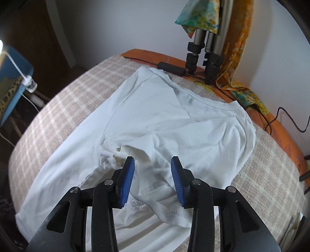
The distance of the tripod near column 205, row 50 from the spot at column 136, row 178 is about 24 centimetres.
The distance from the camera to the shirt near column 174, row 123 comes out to 17 centimetres.
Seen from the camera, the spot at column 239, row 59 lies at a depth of 15 centimetres.
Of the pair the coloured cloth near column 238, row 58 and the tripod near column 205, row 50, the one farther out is the tripod.
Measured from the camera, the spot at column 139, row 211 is 11 centimetres away.
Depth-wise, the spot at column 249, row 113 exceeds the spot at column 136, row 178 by 6 centimetres.
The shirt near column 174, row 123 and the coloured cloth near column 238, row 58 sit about 17 centimetres from each other.
